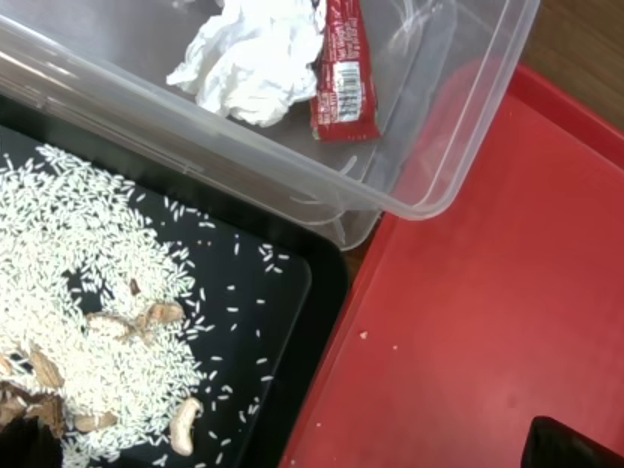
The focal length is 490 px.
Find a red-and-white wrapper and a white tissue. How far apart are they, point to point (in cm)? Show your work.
Red-and-white wrapper: pixel (345, 99), depth ≈ 28.0 cm
White tissue: pixel (252, 53), depth ≈ 25.8 cm
Gap across the image ≈ 5.5 cm
Depth gap = 28.0 − 25.8 = 2.2 cm
Straight-line distance = √(gap across the image² + depth gap²) = √(5.5² + 2.2²) = 5.9 cm
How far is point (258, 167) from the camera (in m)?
0.28
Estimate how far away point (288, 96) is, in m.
0.27
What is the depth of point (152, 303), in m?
0.28
